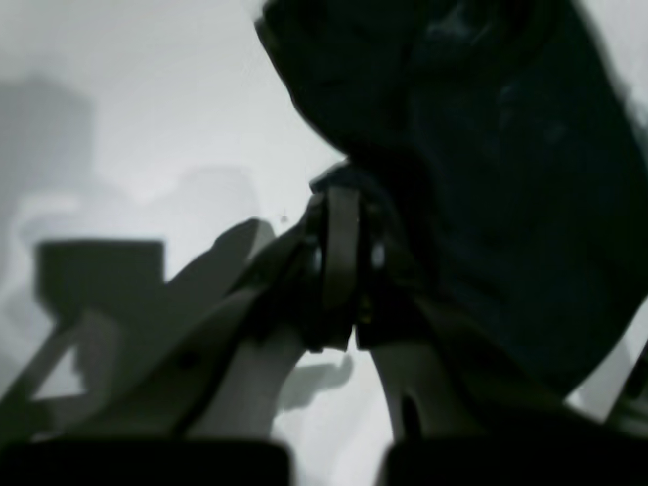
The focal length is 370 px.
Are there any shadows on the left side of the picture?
Yes, there are grey shadows on the left side.

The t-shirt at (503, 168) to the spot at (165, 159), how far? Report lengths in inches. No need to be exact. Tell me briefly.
Somewhere around 9 in.

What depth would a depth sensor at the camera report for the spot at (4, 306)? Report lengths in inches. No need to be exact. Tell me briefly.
Maybe 6 in.

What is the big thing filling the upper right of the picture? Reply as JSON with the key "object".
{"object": "dark crumpled fabric"}

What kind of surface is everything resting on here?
A plain white surface

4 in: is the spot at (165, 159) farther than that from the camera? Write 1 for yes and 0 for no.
1

